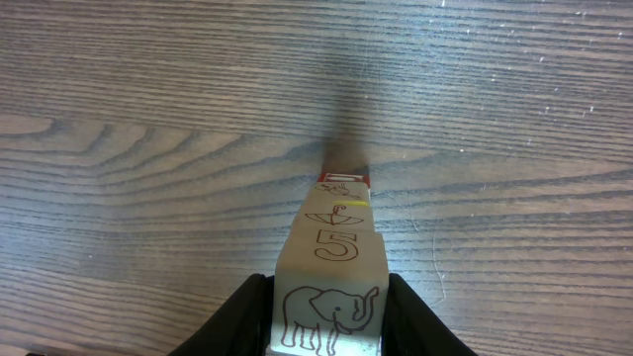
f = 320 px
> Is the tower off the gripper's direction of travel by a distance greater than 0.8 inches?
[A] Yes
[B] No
[B] No
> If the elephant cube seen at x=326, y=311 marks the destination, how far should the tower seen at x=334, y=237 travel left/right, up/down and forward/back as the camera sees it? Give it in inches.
left 0.1 inches; down 0.6 inches; back 0.9 inches
